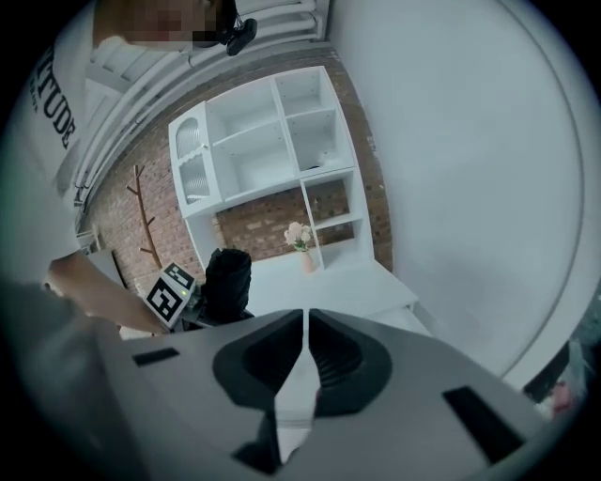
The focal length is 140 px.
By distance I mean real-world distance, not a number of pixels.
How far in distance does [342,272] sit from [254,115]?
3.718 ft

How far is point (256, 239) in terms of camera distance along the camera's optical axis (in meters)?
1.017

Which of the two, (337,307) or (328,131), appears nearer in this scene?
(337,307)

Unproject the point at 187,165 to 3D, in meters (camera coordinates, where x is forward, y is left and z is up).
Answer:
(0.606, 0.651, 0.412)

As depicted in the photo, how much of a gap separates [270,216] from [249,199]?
0.646 feet

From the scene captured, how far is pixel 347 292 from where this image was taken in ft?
1.821

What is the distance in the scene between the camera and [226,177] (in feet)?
2.309

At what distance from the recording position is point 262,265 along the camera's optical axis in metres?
0.965

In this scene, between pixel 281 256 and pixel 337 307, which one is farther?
pixel 281 256

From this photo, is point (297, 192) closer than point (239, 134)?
No

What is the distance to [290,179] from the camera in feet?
2.089

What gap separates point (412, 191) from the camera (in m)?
0.674

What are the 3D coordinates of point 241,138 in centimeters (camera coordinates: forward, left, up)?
(62.2, 33.0, 53.5)

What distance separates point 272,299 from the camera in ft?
2.109

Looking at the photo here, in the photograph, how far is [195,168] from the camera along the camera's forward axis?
612mm

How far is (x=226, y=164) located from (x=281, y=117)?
1.322 ft

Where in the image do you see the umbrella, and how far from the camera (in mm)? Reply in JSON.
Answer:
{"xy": [229, 279], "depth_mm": 195}

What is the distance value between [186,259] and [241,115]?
49.67 inches
